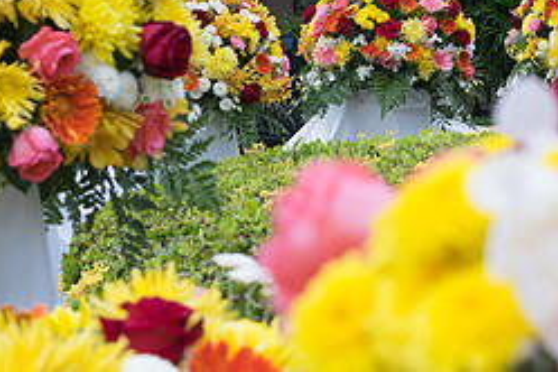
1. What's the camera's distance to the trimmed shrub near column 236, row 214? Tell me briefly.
4.21 metres or so.
